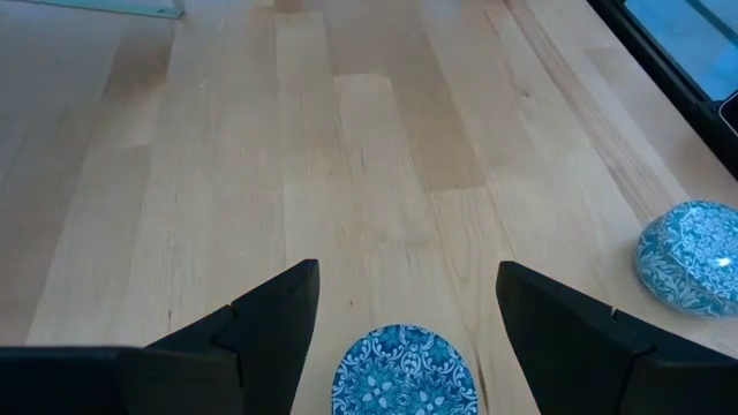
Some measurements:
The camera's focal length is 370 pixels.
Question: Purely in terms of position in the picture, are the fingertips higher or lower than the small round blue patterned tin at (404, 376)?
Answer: Higher.

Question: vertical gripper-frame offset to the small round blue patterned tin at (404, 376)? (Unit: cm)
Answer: Down: 6.8 centimeters.

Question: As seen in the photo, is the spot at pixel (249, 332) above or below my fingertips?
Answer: Below.

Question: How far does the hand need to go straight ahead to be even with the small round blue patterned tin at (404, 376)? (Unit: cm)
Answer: Around 3.2 centimeters.

